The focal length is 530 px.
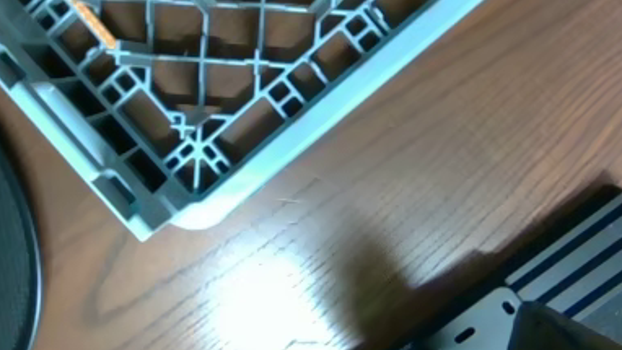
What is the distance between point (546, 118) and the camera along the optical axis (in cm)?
39.3

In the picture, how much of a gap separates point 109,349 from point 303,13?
0.958 ft

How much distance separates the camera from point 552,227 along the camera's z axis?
408 millimetres

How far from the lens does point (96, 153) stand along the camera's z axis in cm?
28.3

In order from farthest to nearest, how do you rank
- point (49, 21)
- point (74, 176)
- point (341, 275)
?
point (341, 275), point (74, 176), point (49, 21)

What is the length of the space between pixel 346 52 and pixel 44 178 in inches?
9.30

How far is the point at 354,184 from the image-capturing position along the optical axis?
39.1 centimetres

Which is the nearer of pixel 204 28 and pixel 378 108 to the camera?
pixel 204 28

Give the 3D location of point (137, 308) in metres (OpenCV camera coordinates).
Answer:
(-0.133, 0.103, 0.396)

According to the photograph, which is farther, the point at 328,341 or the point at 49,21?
the point at 328,341

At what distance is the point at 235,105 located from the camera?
0.37 meters

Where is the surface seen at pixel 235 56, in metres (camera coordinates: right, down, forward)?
(-0.053, -0.082, 0.358)

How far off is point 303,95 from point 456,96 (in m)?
0.11

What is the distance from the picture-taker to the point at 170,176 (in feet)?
1.17

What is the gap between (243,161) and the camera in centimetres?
35.5

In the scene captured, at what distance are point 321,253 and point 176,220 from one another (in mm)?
112

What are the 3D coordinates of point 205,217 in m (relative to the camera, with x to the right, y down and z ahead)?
(-0.072, 0.029, 0.356)

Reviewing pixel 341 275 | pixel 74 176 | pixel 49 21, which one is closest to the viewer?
pixel 49 21

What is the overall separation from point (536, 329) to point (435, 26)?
0.28 meters

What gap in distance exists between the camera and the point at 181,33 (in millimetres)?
353

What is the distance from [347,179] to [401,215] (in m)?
0.05

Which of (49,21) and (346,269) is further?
(346,269)

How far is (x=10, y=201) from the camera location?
36.5cm
